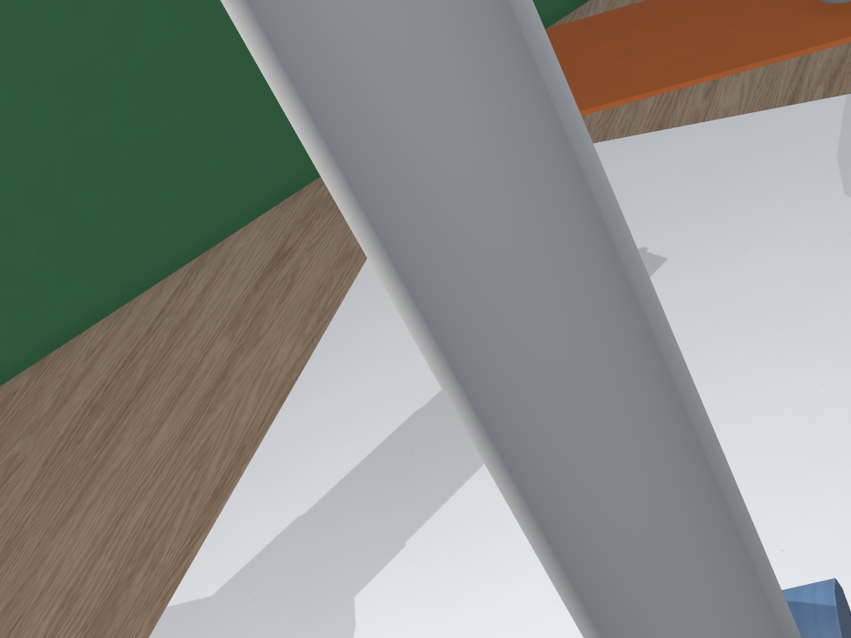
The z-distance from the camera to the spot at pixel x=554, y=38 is 189.4 centimetres.
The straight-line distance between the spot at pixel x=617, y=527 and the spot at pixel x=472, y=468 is 63.9 centimetres.
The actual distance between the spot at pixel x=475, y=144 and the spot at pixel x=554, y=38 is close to 156.4 centimetres.
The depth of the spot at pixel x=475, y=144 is 35.3 centimetres.
